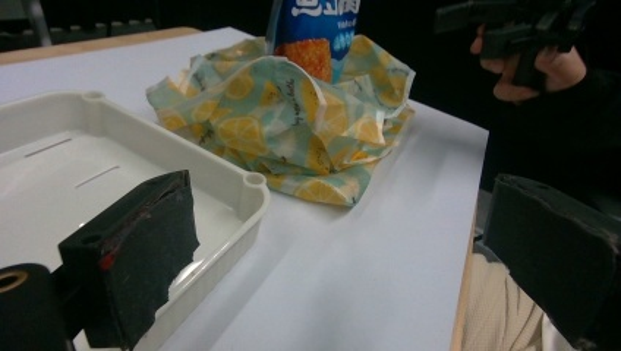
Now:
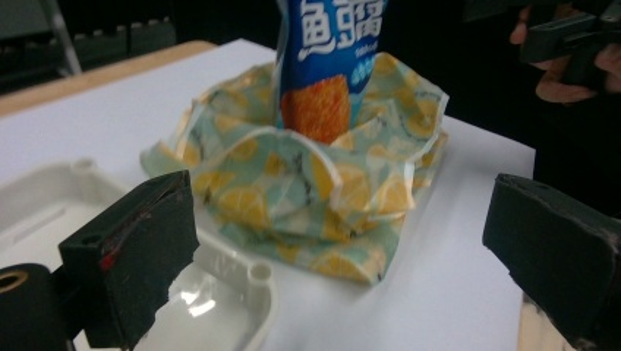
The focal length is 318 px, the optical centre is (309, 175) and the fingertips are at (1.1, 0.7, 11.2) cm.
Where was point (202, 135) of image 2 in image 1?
[204, 77]
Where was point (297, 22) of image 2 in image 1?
out of view
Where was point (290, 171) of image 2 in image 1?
[283, 99]
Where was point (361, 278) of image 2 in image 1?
[338, 199]
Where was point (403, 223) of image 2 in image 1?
[374, 167]
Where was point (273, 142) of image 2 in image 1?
[269, 67]
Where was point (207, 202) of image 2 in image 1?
[207, 138]
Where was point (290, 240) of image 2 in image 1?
[277, 170]
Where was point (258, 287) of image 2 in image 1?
[252, 188]
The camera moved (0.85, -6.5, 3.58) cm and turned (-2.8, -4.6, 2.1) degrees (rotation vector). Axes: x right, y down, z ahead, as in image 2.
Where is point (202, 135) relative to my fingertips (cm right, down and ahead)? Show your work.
Same point in image 1: (204, 77)
Lens distortion: small
Corrected for the turn = (204, 77) rotated by (2.8, 4.6, -2.1) degrees = (226, 66)
Disparity in y = 66 - 135 = -69 px
Pixels from centre = 66 - 175 = -109 px
Depth = (focal length * move down - pixels from centre * move ahead) / disparity = (318 * (-6.5) - (-109) * 3.58) / (-69) = (-2067 - (-390.22)) / (-69) = -1676.78 / (-69) = 24.3 cm
Right of the camera = (x - centre x) * depth / focal length = (202 - 309) * 24.3 / 318 = -8.2 cm
Down from the camera = (y - centre y) * depth / focal length = (135 - 175) * 24.3 / 318 = -3.1 cm
From the fingertips = (right, down, depth) - fingertips = (-8.2, -3.1, 24.3) - (1.1, 0.7, 11.2) = (-9.3, -3.8, 13.1) cm
Between the fingers? no
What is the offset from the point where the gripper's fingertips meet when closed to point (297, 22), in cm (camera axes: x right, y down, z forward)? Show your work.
Same point in image 1: out of view, so can't triangulate
Estimated depth: about 20.9 cm
Right of the camera = (x - centre x) * depth / focal length = (297 - 309) * 20.9 / 318 = -0.8 cm
Down from the camera = (y - centre y) * depth / focal length = (22 - 175) * 20.9 / 318 = -10.1 cm
From the fingertips = (right, down, depth) - fingertips = (-0.8, -10.1, 20.9) - (1.1, 0.7, 11.2) = (-1.9, -10.8, 9.7) cm
Between the fingers? no
